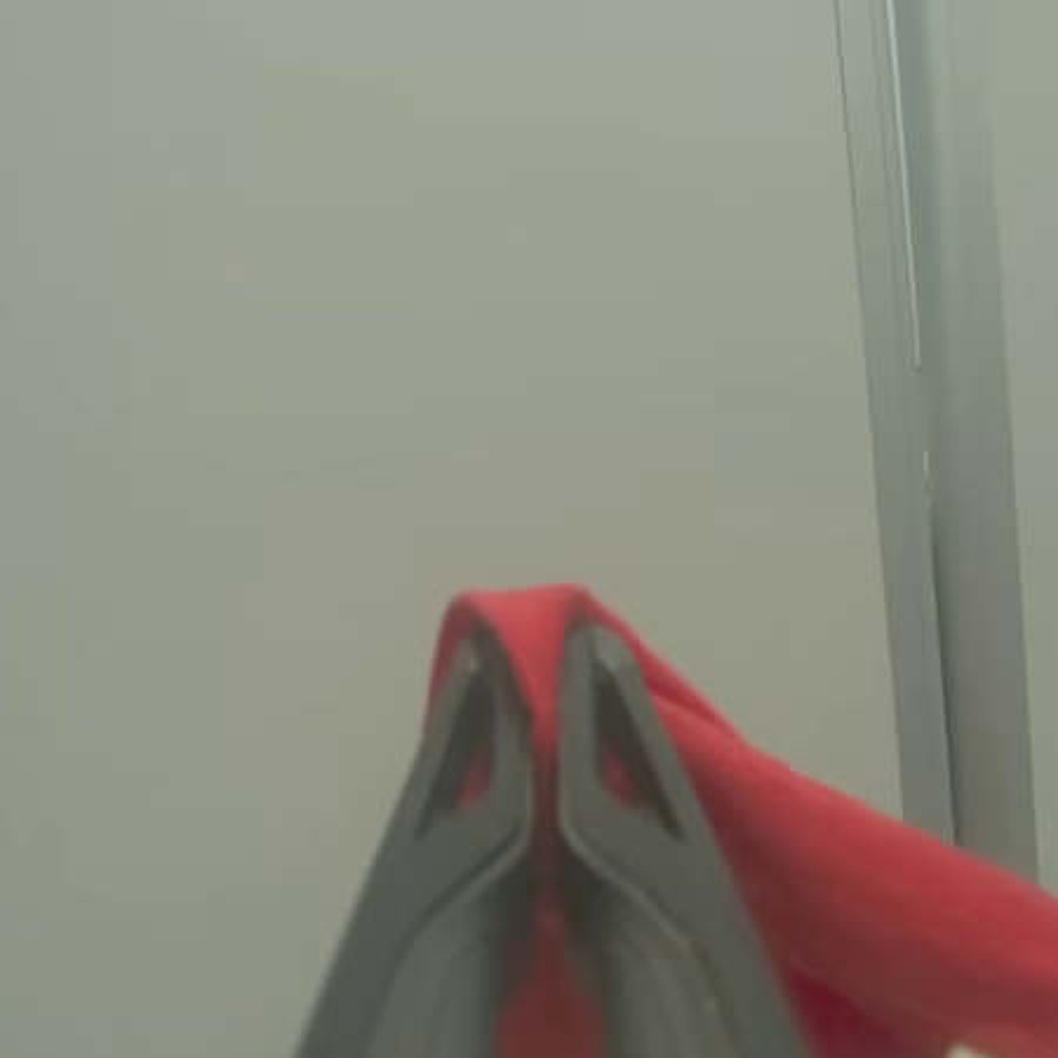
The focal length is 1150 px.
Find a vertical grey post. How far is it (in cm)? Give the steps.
Pixel: (934, 123)
Edge pixels: (861, 282), (997, 270)
Size in the image = √((997 - 861)² + (282 - 270)²) = 137 px
True size ≈ 6.1 cm
Depth = focal length × true size / size in the image = 1150 × 6.1 / 137 = 51.2 cm
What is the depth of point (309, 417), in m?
0.452
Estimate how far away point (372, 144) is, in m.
0.443
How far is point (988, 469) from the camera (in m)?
0.510
